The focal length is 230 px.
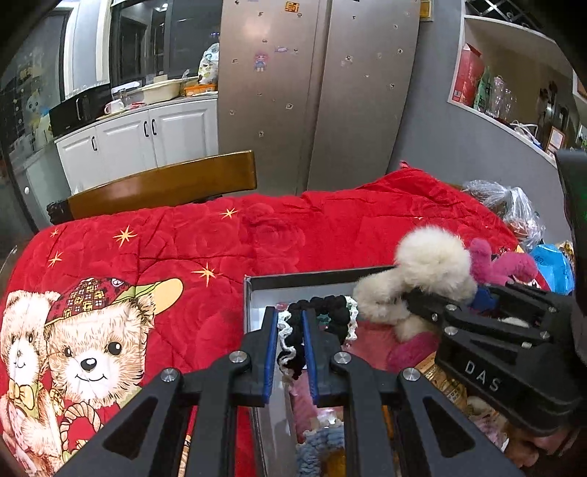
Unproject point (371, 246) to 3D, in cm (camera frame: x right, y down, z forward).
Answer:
(9.3, -0.8, 24.1)

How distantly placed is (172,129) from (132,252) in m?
1.306

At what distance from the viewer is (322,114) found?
87.0cm

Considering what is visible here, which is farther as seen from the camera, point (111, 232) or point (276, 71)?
point (276, 71)

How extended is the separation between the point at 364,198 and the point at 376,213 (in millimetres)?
34

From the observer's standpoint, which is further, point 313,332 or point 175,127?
point 175,127

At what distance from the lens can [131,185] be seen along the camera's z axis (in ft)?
1.102

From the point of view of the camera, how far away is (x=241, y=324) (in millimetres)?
163

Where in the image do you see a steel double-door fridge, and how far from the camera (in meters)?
(319, 95), 0.807 meters

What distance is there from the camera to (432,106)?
28.85 inches

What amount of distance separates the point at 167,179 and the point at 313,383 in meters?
0.410

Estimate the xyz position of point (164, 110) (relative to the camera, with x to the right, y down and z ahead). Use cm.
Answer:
(-74.9, -86.1, 100.6)

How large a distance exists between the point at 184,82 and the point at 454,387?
1758 mm

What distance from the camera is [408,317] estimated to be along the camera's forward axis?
14.1cm

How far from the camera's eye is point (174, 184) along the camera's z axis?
360mm

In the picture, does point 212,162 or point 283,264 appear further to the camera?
point 212,162

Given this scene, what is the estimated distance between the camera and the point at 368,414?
0.047 m

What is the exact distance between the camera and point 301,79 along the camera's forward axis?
740mm

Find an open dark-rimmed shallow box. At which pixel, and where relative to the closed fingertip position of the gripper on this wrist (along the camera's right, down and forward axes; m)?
(253, 283), offset (-0.024, -0.014, 0.021)
